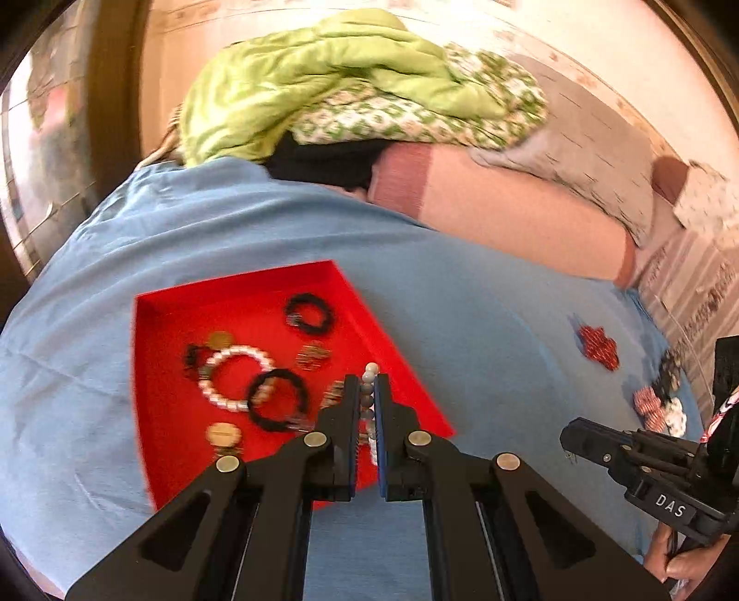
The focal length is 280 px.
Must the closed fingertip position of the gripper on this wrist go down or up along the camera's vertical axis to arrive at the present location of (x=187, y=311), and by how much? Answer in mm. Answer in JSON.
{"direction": "up", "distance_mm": 31}

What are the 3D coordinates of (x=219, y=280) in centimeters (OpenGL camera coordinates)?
(-15.6, 2.9, -27.0)

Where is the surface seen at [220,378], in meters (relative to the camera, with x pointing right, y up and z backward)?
(-0.133, -0.063, -0.227)

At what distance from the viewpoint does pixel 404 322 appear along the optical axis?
1.116 feet

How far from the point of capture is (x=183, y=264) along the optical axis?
0.30 metres

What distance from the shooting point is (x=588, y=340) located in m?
0.37

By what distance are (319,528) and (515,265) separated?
0.57 m

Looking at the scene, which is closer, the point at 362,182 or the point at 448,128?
the point at 448,128

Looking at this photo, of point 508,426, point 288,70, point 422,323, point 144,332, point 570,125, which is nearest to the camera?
point 144,332

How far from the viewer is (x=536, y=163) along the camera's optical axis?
47.3cm

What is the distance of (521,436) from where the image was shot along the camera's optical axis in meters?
0.25

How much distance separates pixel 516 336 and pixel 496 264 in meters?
0.20

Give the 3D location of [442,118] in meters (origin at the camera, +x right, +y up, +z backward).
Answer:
(0.151, 0.383, -0.462)

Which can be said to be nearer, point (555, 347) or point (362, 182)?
point (555, 347)

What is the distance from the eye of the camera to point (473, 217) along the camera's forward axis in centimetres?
55.3

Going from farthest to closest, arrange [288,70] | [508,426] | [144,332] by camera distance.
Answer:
[288,70] > [508,426] > [144,332]

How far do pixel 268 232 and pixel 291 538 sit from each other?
1.360 feet

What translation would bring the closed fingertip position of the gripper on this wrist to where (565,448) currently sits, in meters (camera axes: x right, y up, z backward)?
(0.130, -0.056, -0.005)

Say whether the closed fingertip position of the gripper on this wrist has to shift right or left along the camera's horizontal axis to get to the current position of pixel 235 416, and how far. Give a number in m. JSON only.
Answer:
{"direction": "left", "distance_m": 0.110}

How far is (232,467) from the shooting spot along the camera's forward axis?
0.06 meters

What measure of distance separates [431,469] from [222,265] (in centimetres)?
33.9

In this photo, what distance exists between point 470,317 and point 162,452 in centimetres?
38.7

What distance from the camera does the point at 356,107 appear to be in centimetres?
47.8

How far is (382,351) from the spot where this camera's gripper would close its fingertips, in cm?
15.0

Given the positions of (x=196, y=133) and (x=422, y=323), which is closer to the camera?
(x=422, y=323)

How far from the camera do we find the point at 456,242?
0.54 m

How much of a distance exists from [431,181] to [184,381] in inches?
21.29
